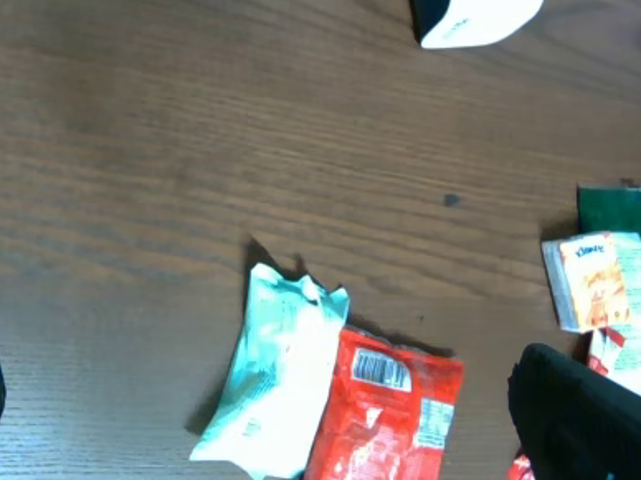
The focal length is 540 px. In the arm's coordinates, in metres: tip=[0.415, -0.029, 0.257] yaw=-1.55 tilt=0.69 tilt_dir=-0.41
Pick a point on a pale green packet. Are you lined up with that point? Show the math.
Pale green packet: pixel (260, 431)
Going straight down, the gripper lands at: (112, 297)
Error right in the picture ≈ 0.092 m
Error up in the picture ≈ -0.082 m
Picture right, in the arm's axes = (cos(yaw), sin(yaw)) = (cos(-1.55), sin(-1.55)) = (0.021, -1.000)
Picture up, in the arm's axes = (-sin(yaw), cos(yaw)) = (1.000, 0.021)
Move = error right × picture right + error up × picture up = 0.092 × (0.021, -1.000) + (-0.082) × (1.000, 0.021) = (-0.080, -0.094) m
New position = tip + move = (0.415, -0.029) + (-0.080, -0.094) = (0.335, -0.123) m
Length of the move = √((-0.080)² + (-0.094)²) = 0.123 m
Lined up (within 0.02 m)? 0.123 ≥ 0.02, so no
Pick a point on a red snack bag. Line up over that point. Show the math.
Red snack bag: pixel (397, 383)
Going straight down, the gripper lands at: (112, 297)
Error right in the picture ≈ 0.189 m
Error up in the picture ≈ -0.057 m
Picture right, in the arm's axes = (cos(yaw), sin(yaw)) = (cos(-1.55), sin(-1.55)) = (0.021, -1.000)
Picture up, in the arm's axes = (-sin(yaw), cos(yaw)) = (1.000, 0.021)
Move = error right × picture right + error up × picture up = 0.189 × (0.021, -1.000) + (-0.057) × (1.000, 0.021) = (-0.053, -0.190) m
New position = tip + move = (0.415, -0.029) + (-0.053, -0.190) = (0.362, -0.219) m
Length of the move = √((-0.053)² + (-0.190)²) = 0.197 m
Lined up already (within 0.02 m)? 0.197 ≥ 0.02, so no
